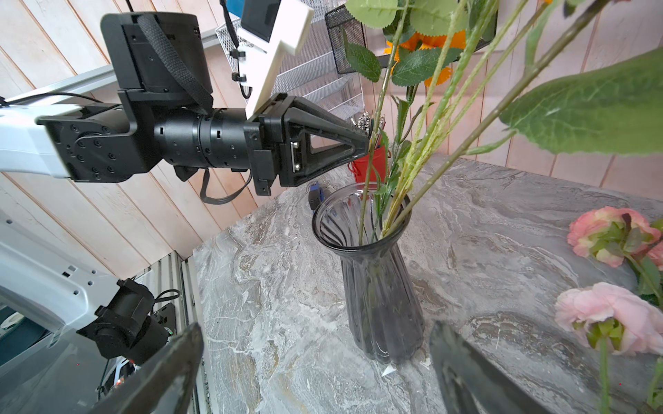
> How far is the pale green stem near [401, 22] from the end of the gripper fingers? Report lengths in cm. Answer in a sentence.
It measures 23.0 centimetres.
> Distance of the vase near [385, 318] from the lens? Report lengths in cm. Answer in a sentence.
Its depth is about 28.0 centimetres.
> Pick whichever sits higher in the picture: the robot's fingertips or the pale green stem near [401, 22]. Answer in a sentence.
In the picture, the pale green stem near [401, 22] appears higher than the robot's fingertips.
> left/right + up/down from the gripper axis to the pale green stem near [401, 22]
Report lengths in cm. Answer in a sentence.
It's 6.9 centimetres right and 12.9 centimetres up in the gripper's frame.
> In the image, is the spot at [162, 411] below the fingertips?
Yes.
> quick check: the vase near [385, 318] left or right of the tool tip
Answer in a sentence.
For the vase near [385, 318], it's right.
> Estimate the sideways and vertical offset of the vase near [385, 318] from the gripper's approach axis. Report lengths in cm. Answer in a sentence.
To center the vase near [385, 318] on the tool axis, the gripper moves 8.0 centimetres right and 15.2 centimetres down.
